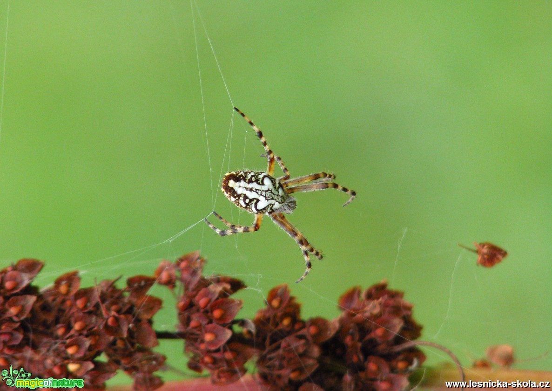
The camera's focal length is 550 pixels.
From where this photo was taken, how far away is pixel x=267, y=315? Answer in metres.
~0.054 metres
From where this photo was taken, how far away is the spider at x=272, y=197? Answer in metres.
~0.082 metres
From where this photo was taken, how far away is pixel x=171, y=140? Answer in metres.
~0.102 metres
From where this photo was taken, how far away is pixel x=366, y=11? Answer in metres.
~0.120 metres
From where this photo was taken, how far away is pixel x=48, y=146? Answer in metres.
~0.097 metres
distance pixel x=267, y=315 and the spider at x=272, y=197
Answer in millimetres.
~30 millimetres
